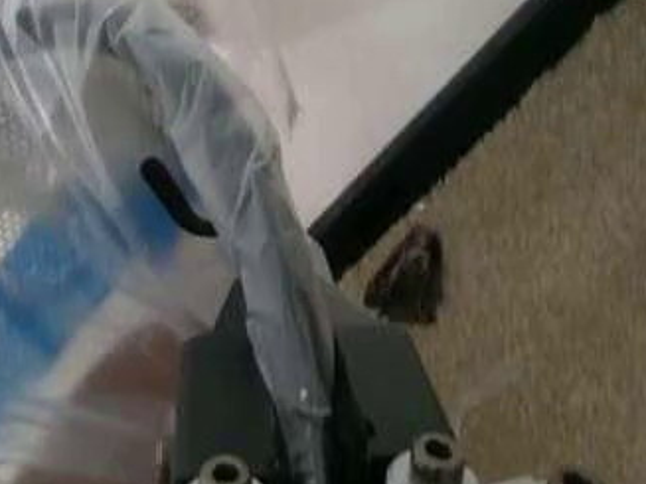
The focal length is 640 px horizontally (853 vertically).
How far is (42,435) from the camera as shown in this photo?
0.191 m

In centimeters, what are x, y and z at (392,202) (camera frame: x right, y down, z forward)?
(5.1, -2.2, 51.7)

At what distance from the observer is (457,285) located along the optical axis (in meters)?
0.481

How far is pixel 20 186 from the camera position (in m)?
0.173

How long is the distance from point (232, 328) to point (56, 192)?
0.083 metres

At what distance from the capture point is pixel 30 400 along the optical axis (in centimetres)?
19.1

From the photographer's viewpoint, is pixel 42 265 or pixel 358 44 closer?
pixel 42 265

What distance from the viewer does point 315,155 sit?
1.572 ft

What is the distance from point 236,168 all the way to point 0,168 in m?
0.099

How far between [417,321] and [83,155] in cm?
36.1

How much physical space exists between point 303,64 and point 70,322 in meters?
0.282

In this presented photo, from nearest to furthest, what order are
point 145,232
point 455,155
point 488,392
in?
point 145,232 < point 488,392 < point 455,155

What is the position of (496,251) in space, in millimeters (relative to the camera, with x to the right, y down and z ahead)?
(118, 6, 475)

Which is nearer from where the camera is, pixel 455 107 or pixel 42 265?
pixel 42 265

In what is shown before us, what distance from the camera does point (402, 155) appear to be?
49.9 centimetres

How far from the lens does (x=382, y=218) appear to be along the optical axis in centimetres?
52.0

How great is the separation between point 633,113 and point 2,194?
40.9 cm

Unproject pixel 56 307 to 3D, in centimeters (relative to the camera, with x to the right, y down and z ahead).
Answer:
(-8.1, 1.5, 18.5)

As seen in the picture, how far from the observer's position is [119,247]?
0.170m

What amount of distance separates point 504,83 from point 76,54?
404 mm

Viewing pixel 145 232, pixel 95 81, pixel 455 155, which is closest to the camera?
pixel 95 81

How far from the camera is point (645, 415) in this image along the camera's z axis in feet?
1.275
